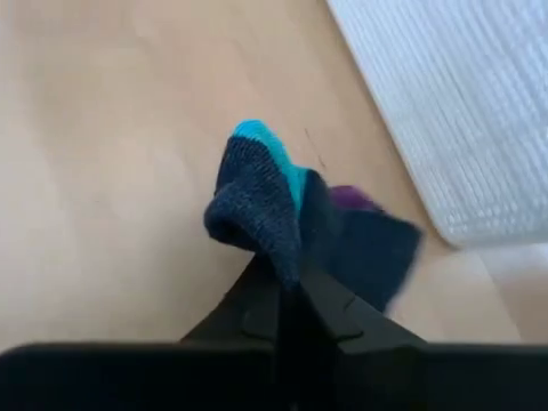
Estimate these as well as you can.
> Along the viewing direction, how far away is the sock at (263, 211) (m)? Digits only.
0.098
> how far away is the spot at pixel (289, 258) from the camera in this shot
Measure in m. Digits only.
0.092
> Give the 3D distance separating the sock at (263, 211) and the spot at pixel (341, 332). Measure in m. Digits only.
0.043
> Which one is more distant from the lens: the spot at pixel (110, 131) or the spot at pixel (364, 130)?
spot at pixel (364, 130)
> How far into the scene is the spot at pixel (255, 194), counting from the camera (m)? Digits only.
0.100
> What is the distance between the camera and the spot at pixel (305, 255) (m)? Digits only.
0.100
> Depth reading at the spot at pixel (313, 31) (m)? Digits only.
0.204
